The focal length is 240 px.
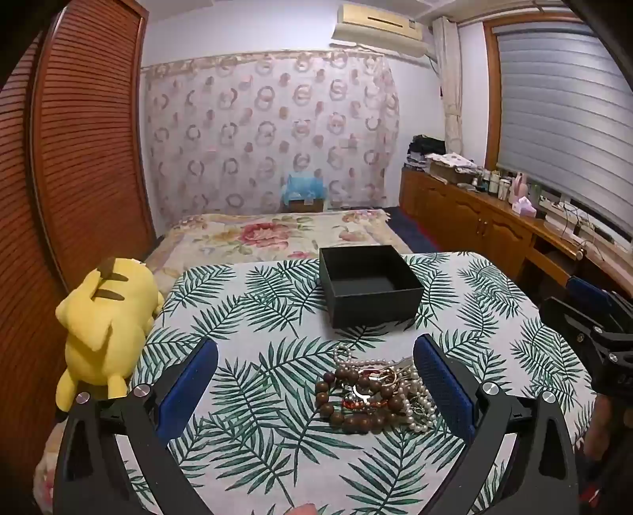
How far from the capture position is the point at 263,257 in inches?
41.33

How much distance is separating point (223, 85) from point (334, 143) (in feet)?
3.74

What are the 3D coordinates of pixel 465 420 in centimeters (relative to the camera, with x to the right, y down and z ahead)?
(4.8, 4.8, 5.6)

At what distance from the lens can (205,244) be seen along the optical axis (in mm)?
1123

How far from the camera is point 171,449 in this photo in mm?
161

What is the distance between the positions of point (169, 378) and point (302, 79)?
2.28 m

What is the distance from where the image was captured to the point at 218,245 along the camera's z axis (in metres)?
1.14

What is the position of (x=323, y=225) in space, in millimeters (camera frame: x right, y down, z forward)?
(42, -252, 1375)

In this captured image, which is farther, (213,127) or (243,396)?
(213,127)

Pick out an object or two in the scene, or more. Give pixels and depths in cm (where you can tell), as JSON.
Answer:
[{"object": "black box", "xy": [370, 291]}, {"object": "leaf-print tablecloth", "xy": [245, 400], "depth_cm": 22.7}]

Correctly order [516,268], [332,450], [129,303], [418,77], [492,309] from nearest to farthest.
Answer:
[332,450] → [492,309] → [129,303] → [516,268] → [418,77]

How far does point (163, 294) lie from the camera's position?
2.309 feet

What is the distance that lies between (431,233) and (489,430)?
2.08 meters

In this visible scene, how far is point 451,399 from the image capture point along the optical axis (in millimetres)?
68

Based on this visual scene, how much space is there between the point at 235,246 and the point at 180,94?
1.62 m

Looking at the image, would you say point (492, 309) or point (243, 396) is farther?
point (492, 309)

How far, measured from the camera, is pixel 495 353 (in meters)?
0.27

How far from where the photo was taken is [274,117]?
176.1 cm
